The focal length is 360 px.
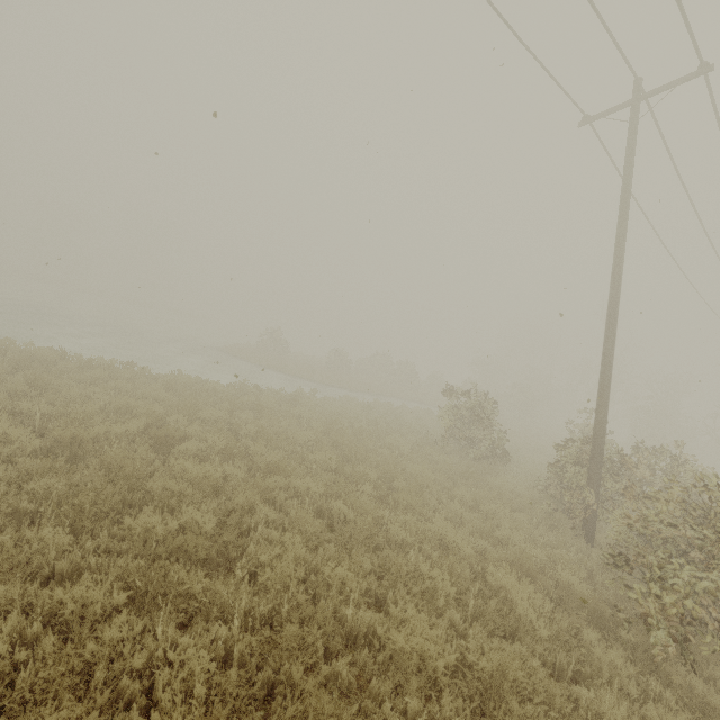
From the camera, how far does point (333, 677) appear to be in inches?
146

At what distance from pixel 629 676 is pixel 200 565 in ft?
18.8

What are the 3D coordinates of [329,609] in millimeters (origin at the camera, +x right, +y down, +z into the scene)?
(-352, 2836, 4098)

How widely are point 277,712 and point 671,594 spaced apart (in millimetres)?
5264

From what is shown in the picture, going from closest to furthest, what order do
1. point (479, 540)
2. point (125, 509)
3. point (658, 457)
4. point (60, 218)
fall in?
1. point (125, 509)
2. point (479, 540)
3. point (658, 457)
4. point (60, 218)

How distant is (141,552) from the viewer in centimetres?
456

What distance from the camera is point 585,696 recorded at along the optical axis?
3.99 m

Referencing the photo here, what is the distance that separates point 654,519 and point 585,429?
28.1 feet

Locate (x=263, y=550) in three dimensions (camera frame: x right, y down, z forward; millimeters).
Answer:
(-1316, 2609, 4926)

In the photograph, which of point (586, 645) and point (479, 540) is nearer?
point (586, 645)

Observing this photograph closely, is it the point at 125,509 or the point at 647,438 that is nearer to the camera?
the point at 125,509

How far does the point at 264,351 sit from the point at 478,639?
92.7ft

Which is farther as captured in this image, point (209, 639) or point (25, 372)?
point (25, 372)

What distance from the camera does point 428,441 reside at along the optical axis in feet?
46.2

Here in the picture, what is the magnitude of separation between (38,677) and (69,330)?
22.7 metres

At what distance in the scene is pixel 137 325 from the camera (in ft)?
102

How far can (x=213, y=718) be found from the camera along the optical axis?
2.58 meters

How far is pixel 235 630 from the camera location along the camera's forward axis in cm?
362

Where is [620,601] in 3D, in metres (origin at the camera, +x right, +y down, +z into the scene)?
(4.53, 4.20, 6.27)

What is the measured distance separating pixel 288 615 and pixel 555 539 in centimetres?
681

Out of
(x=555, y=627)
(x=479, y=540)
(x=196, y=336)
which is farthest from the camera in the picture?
(x=196, y=336)
